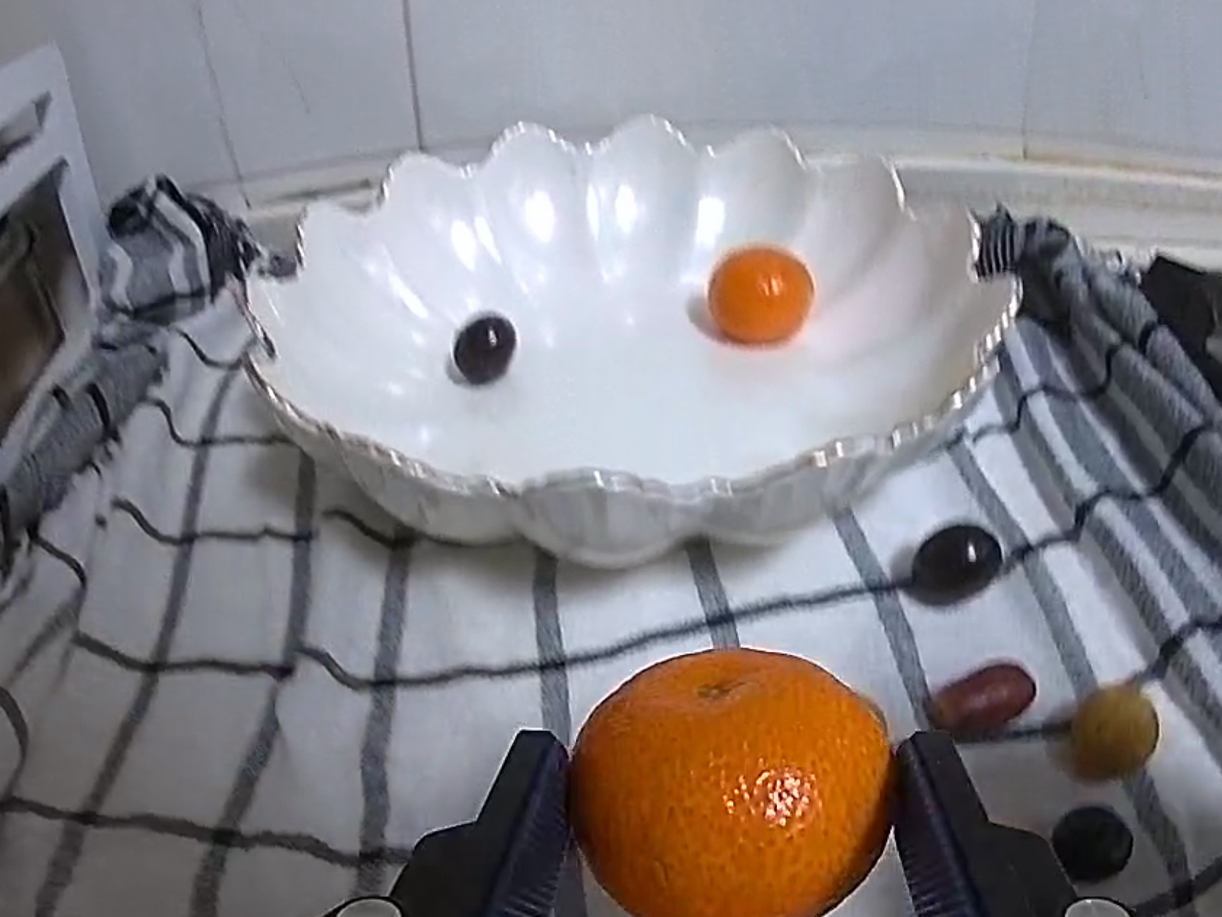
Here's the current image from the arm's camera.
### The large orange mandarin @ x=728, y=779: which way does the checked cloth @ x=178, y=706 have to move to get there, right or left?
A) right
B) left
A)

### Is the small orange fruit @ x=760, y=293 farther from the camera than the large orange mandarin? Choose farther if so, closer if not.
A) closer
B) farther
B)

### So the gripper opens to 1.8 cm. Is the small orange fruit @ x=760, y=293 too wide for it?
A) Yes
B) No
A)

